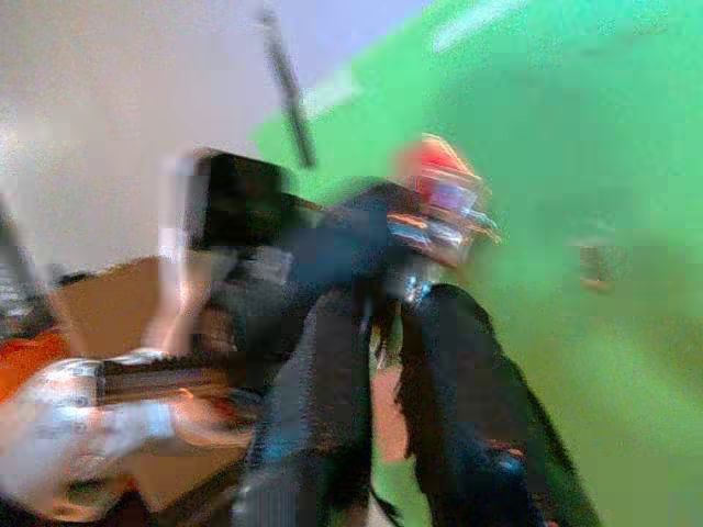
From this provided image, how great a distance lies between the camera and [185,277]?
0.178 m

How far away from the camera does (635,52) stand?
0.202 metres

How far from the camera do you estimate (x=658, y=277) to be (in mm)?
222

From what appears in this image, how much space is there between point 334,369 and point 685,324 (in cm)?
23.0

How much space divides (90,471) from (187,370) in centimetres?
16.0

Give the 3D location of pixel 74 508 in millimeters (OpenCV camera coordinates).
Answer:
(-144, 130, 230)

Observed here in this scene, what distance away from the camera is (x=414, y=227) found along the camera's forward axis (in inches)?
3.58

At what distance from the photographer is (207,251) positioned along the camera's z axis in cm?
18.1

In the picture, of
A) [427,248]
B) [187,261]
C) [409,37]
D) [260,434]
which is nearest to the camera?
[260,434]

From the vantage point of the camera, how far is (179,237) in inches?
7.18

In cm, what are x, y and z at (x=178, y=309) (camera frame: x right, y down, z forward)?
(-6.7, 2.0, 17.2)

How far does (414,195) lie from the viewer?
0.316ft

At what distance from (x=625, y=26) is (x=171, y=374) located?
235mm

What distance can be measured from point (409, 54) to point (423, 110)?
0.037 meters

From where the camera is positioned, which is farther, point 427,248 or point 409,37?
point 409,37

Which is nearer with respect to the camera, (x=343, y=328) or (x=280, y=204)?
(x=343, y=328)

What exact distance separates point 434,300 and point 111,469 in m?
0.238

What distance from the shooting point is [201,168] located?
0.181m

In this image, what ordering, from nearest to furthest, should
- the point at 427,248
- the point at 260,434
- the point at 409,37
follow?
the point at 260,434 → the point at 427,248 → the point at 409,37

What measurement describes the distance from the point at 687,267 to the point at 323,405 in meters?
0.224

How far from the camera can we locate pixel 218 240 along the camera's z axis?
0.602 ft

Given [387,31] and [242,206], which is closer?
[242,206]

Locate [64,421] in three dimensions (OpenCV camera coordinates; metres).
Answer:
(-0.146, 0.082, 0.225)
